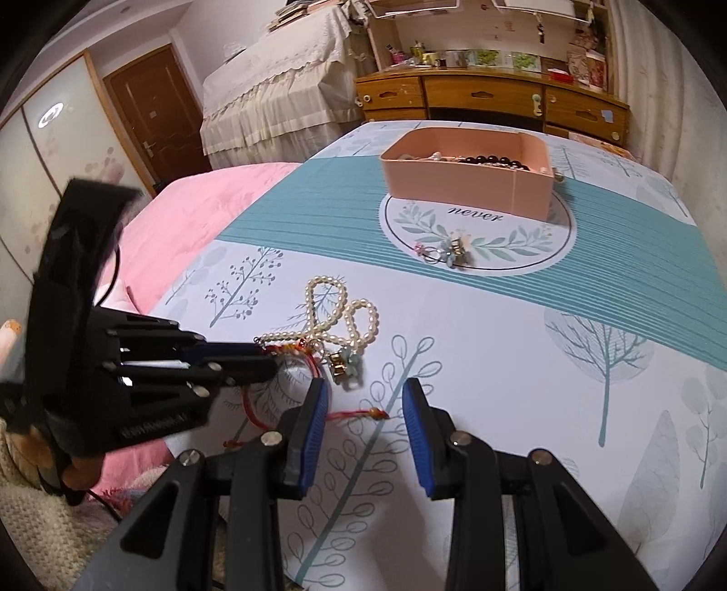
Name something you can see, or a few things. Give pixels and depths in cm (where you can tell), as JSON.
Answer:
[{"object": "tree-print tablecloth", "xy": [591, 282], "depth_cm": 16.4}, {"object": "pink box", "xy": [468, 182], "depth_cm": 22.8}, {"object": "pearls", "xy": [346, 314], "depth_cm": 19.9}, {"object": "bracelet", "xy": [300, 349]}]

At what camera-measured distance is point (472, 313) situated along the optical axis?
17.8cm

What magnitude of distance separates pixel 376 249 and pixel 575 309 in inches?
6.70

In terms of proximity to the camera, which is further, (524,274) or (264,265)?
(264,265)

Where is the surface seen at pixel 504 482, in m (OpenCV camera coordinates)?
(0.042, 0.051, 0.064)

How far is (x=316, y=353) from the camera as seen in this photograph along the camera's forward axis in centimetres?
18.9

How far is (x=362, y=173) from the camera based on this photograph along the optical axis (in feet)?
1.143

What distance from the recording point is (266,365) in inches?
6.79

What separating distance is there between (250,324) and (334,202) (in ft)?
0.588

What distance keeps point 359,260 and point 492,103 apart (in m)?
1.055

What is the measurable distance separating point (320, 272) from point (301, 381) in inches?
3.96

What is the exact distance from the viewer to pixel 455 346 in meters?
0.166

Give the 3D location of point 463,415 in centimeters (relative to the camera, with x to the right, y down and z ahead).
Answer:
(5.4, 5.6, 14.0)

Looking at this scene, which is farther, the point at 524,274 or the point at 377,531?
the point at 524,274

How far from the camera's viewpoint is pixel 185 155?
2.307 m

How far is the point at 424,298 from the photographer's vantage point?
19.5cm

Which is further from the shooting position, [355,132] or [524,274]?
[355,132]

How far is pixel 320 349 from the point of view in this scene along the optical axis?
0.188 m
